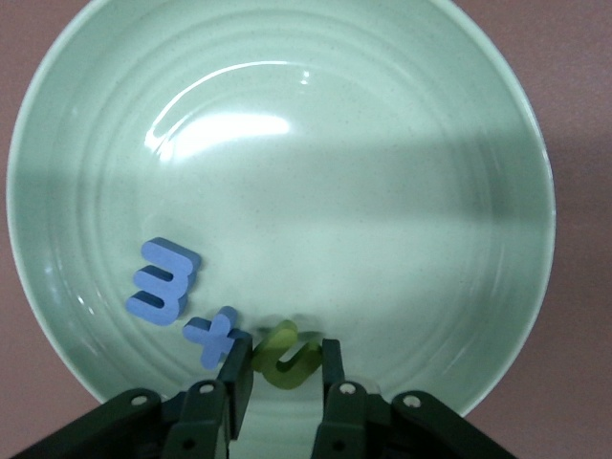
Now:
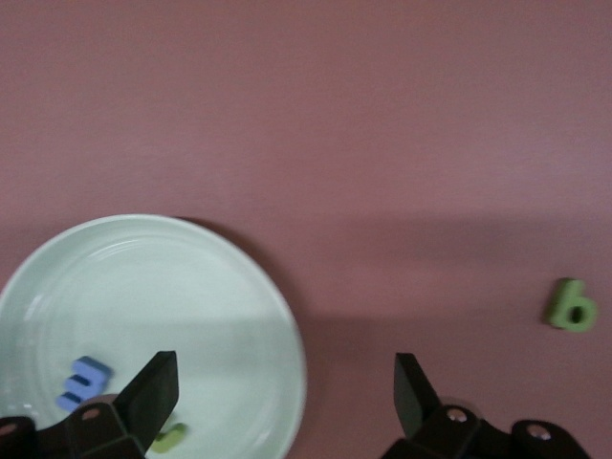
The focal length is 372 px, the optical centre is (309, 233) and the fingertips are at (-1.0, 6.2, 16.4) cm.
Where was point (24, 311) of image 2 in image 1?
[58, 159]
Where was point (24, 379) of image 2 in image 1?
[72, 258]
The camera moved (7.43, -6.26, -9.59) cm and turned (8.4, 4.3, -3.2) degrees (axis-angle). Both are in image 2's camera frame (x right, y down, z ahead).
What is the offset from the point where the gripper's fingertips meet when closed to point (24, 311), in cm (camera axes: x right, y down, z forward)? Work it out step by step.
Match in image 1: (58, 159)
Lens distortion: small
With the camera's turn undone = (58, 159) rotated by (-8.4, -4.3, 3.2) degrees = (24, 197)
Shift in y = 197 - 311 = -114 px
Pixels from centre = 197 - 233 = -36 px
Depth = (focal length * move down - pixels from centre * move ahead) / shift = (372 * (-6.26) - (-36) * (-9.59)) / (-114) = (-2328.72 - 345.24) / (-114) = -2673.96 / (-114) = 23.5 cm
Right of the camera ≈ -18.2 cm
Down from the camera ≈ 5.0 cm
From the fingertips = (right, down, depth) - fingertips = (-18.2, 5.0, 23.5) - (-1.0, 6.2, 16.4) = (-17.2, -1.2, 7.1) cm
If I closed now, would that point be between the fingertips? no
